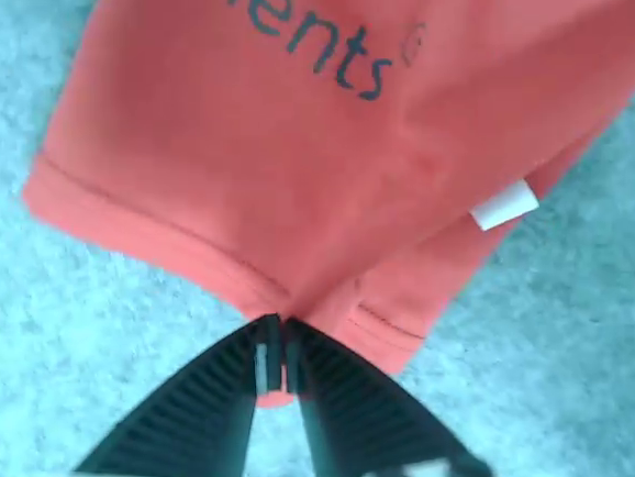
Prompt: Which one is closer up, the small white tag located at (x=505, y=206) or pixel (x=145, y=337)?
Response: The small white tag located at (x=505, y=206).

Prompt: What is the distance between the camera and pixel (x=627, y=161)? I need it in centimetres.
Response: 16.5 centimetres.

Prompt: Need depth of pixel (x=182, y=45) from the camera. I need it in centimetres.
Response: 13.4 centimetres.

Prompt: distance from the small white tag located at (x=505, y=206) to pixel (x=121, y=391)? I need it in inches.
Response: 6.2 inches.

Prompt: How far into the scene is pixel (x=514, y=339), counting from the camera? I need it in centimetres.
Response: 19.1 centimetres.

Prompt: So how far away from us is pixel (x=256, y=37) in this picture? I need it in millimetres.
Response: 135 millimetres.

